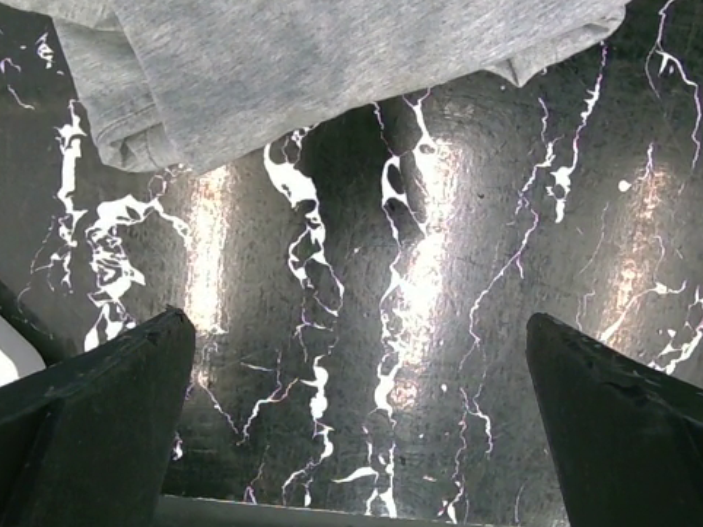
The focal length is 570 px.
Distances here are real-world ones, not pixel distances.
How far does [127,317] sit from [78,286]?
27 mm

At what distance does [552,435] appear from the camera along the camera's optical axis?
13.0 centimetres

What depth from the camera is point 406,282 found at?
277mm

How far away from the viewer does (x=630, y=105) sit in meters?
0.256

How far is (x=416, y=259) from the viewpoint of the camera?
0.898 ft

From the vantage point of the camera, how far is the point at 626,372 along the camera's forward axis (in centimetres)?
10.0

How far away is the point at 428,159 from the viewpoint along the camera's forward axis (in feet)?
0.857

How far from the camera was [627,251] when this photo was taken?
274 millimetres

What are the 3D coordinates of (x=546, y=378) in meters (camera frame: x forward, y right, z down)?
(0.134, 0.046, 0.027)

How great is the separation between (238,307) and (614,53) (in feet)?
0.692

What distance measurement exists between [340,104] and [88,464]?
0.530 ft

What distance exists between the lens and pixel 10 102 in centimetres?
25.2

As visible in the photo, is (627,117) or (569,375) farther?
(627,117)

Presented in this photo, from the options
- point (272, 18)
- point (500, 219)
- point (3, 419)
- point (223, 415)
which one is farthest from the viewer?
point (223, 415)

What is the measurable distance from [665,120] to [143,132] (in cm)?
23.6

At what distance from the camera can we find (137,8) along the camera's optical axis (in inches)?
8.72

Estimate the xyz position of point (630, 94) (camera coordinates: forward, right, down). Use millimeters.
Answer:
(255, 129, -78)

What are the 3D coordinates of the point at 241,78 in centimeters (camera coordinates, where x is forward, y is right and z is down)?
(22.1, -4.3, -7.2)

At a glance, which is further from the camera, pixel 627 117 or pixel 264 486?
pixel 264 486

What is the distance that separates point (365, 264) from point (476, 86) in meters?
0.097

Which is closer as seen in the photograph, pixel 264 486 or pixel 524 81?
pixel 524 81

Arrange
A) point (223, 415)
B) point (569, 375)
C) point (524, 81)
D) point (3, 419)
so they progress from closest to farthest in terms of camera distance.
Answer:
point (3, 419) < point (569, 375) < point (524, 81) < point (223, 415)
